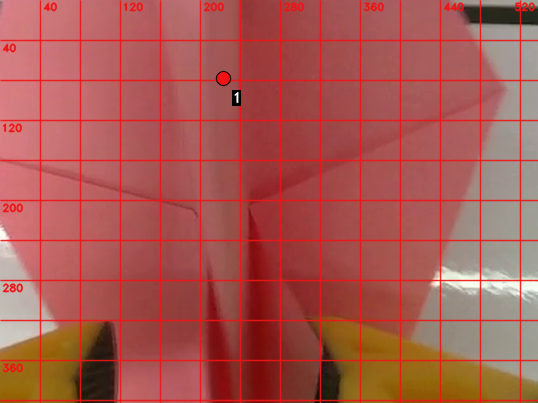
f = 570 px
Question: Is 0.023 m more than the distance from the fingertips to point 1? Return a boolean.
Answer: false

